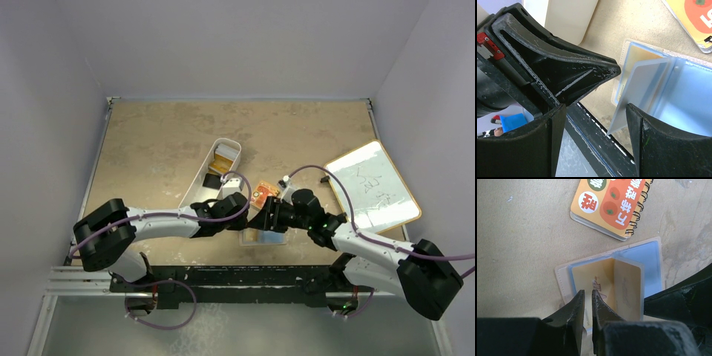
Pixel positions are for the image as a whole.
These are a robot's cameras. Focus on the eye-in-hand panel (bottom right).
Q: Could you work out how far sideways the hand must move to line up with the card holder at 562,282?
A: left 31 mm
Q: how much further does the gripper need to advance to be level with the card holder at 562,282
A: 20 mm
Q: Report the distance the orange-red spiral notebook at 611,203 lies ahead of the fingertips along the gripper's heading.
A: 83 mm
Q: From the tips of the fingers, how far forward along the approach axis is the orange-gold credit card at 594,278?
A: 30 mm
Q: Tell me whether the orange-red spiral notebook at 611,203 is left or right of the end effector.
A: right
